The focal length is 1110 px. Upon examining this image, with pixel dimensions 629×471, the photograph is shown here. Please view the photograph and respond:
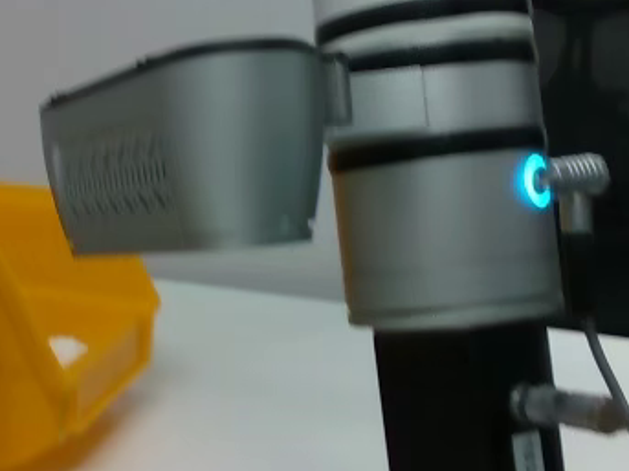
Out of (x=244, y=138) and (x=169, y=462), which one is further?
(x=169, y=462)

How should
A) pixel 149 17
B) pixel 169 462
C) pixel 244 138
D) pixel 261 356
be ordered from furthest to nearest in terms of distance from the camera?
pixel 149 17
pixel 261 356
pixel 169 462
pixel 244 138

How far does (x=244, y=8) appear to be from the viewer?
853mm

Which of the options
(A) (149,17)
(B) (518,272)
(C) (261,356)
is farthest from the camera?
(A) (149,17)

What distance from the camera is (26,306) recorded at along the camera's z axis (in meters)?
0.500

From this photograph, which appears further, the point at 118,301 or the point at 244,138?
the point at 118,301

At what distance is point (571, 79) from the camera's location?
228.3 cm

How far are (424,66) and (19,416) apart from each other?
1.030 feet

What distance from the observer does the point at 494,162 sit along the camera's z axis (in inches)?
11.08

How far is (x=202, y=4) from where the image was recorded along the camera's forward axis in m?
0.855

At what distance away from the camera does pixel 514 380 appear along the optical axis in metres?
0.294

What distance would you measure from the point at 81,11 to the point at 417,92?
0.635 m

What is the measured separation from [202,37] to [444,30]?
1.982ft

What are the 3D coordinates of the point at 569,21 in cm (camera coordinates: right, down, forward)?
(50.3, -42.8, 227.7)

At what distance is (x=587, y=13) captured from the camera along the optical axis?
226.9 cm

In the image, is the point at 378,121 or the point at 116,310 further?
the point at 116,310

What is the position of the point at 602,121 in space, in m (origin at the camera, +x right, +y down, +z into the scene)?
(0.566, -0.226, 2.275)

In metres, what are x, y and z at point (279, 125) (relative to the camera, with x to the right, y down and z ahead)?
(-0.008, -0.026, 0.258)

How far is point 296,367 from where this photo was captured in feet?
2.342

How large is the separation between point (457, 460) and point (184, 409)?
356 mm

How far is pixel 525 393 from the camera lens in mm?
293

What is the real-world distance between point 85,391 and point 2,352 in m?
0.048

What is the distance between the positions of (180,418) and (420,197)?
0.373 m
